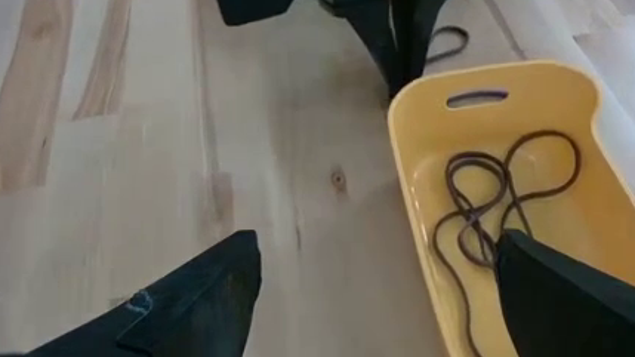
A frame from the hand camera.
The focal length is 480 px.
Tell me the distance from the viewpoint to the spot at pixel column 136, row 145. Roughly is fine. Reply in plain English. From where the picture was taken, the spot at pixel column 136, row 145 is about 30 cm away.
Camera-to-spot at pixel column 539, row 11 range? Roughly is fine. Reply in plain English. The distance from the camera to the spot at pixel column 539, row 11 is 34 cm.
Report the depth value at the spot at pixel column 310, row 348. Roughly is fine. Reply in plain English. The scene depth at the spot at pixel column 310, row 348 is 22 cm.
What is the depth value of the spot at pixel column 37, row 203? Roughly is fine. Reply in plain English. From the viewpoint of this photo, the spot at pixel column 37, row 203 is 28 cm away.
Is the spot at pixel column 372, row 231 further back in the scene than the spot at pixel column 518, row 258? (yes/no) yes
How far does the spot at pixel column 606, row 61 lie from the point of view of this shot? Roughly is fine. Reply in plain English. The distance from the camera to the spot at pixel column 606, row 61 is 30 cm.
